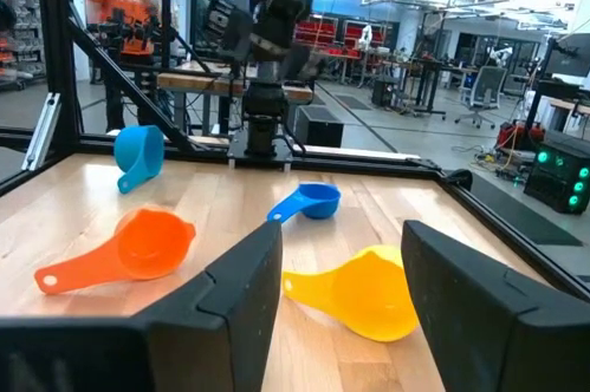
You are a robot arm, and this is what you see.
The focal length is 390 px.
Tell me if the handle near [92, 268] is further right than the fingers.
No.
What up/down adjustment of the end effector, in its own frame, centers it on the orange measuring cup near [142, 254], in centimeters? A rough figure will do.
15 centimeters down.
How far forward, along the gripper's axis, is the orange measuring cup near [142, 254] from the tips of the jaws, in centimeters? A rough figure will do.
24 centimeters.
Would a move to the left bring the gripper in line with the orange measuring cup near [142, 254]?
Yes.
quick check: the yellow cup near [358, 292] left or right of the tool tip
Right.
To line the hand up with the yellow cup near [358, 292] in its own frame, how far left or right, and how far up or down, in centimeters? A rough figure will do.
3 centimeters right and 16 centimeters down.
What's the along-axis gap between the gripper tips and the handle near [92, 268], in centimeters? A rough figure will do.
21 centimeters.
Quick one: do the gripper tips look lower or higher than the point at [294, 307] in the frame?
Higher.
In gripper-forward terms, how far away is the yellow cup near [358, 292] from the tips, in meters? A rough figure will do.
0.20 meters.
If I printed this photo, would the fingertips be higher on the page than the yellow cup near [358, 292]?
Yes.
